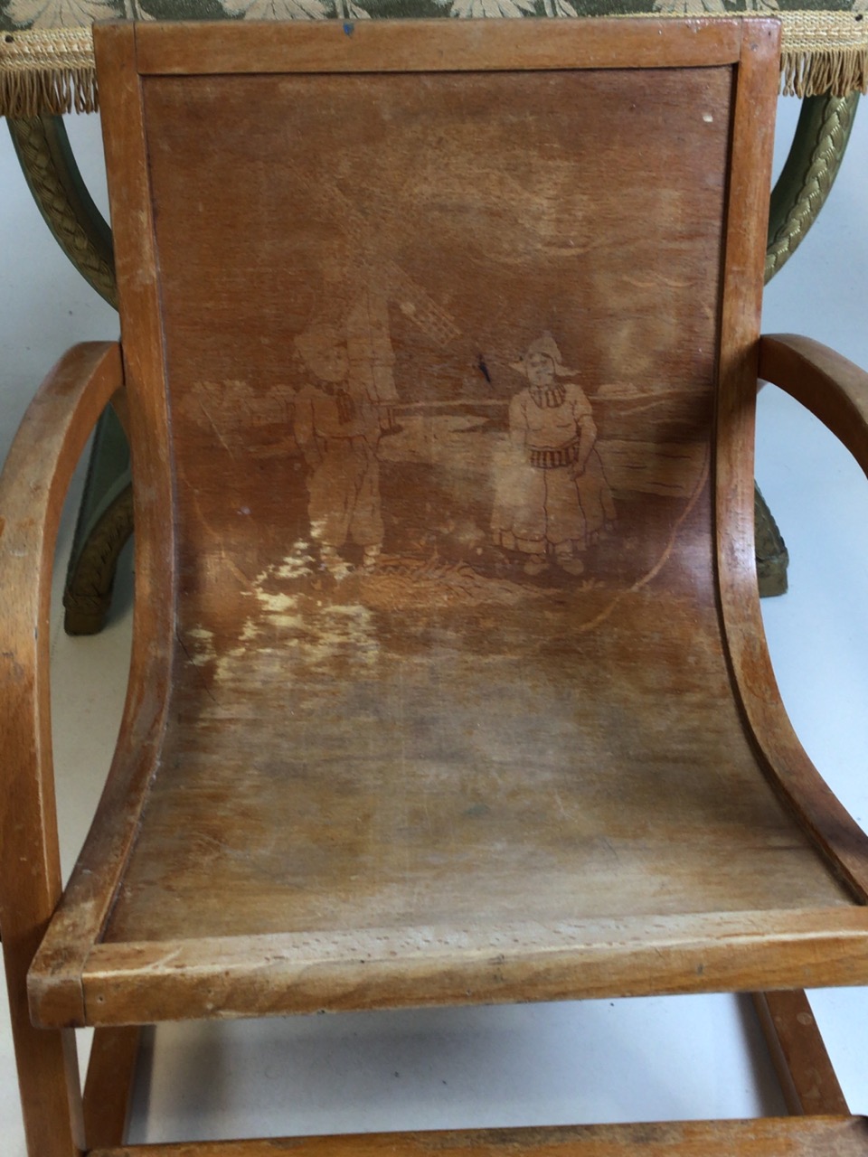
Give the depth of the chair backrest panel at column 454, row 465 relative to the camera. Measure in centimetres. Tell me briefly.
I'd say 86 centimeters.
Say whether the wooden slat at column 434, row 48 is located less than 110 centimeters from the camera that shot this. True or false?
true
How far off is the point at column 379, row 124 from whoever took this picture in centimetres? Tell me briefly.
About 83 centimeters from the camera.
From this vantage point, how far off is the point at column 303, row 298 in centimetres? Tell me briefly.
The point at column 303, row 298 sits about 84 centimeters away.
What's the z-distance of the point at column 76, row 221 from the camera in centimetres? Tell me briefly.
Approximately 105 centimeters.
Roughly how far is the chair backrest panel at column 454, row 465 from the wooden slat at column 434, row 48 in the actual scene in centimetres? Tell me briefly.
My estimate is 19 centimeters.
